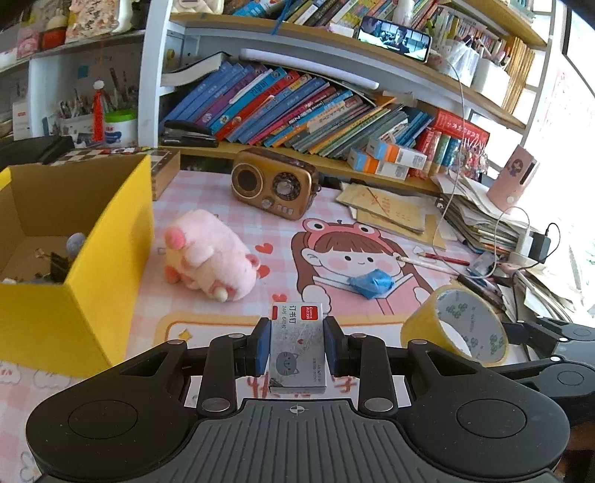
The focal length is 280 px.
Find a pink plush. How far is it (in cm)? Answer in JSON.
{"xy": [207, 255], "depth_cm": 25.6}
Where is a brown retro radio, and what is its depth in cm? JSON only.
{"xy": [271, 181], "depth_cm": 42.2}
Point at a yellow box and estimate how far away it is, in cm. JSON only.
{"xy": [71, 327], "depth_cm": 13.1}
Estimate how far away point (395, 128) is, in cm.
61.4
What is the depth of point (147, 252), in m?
0.303
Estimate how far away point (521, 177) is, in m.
0.466
